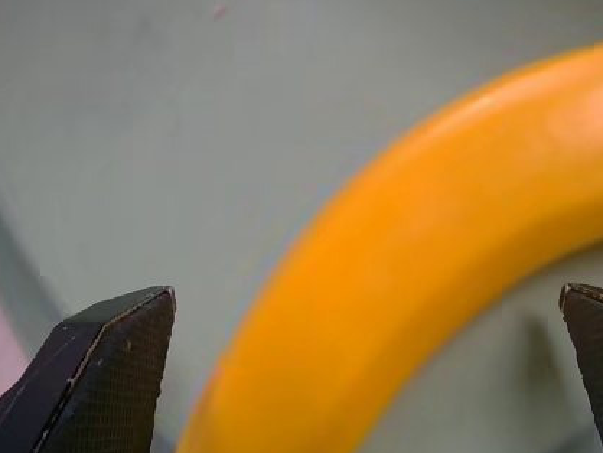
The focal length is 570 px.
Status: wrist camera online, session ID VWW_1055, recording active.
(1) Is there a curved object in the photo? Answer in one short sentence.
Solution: Yes, there is a curved object in view.
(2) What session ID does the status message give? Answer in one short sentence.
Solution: The session ID is VWW_1055.
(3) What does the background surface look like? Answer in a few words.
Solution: A plain grey surface
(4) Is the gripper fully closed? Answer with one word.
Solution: No
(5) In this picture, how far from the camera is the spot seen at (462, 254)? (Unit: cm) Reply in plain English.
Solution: It's roughly 9 cm from the lens.
